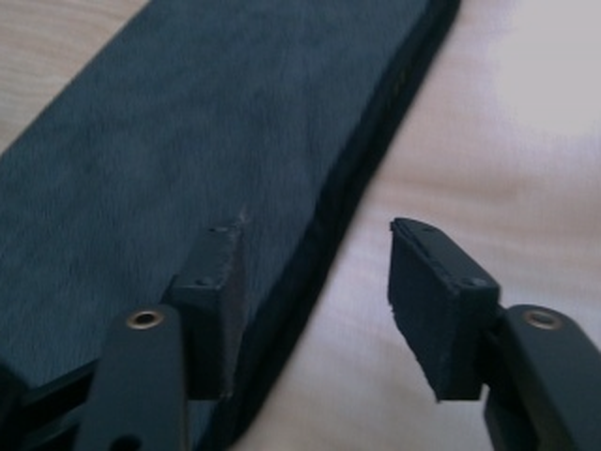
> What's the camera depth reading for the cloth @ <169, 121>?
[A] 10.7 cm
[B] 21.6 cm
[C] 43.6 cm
B
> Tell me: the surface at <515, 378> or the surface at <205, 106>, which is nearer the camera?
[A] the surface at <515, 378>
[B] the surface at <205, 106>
A
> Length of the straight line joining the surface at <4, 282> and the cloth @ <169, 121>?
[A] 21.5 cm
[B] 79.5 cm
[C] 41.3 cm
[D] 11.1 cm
D
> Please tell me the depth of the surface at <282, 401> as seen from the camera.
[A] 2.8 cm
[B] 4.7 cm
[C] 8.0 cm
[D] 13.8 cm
D
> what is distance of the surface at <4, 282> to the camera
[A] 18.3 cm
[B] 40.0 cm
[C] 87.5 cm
A
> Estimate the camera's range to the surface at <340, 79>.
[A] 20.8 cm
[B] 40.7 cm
A
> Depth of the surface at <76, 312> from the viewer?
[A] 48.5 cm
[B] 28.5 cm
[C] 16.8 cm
C
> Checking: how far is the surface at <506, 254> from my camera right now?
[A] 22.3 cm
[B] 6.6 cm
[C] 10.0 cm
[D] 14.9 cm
D
